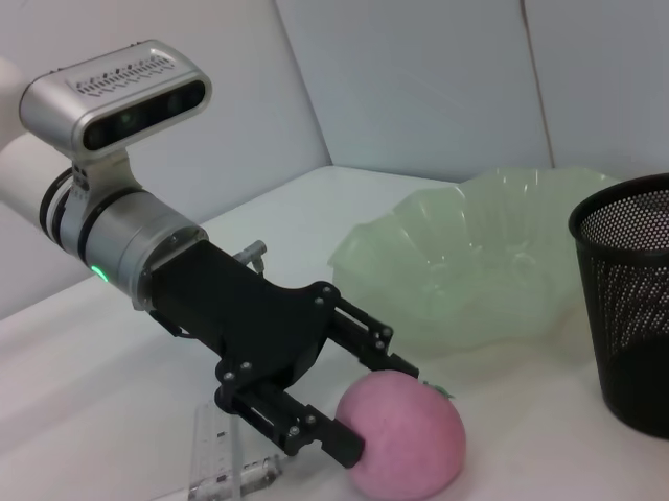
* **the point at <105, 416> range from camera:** 48.3 centimetres.
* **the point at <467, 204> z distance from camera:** 52.8 centimetres.
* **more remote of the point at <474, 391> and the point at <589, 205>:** The point at <474, 391>.
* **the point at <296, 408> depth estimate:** 29.4 centimetres.
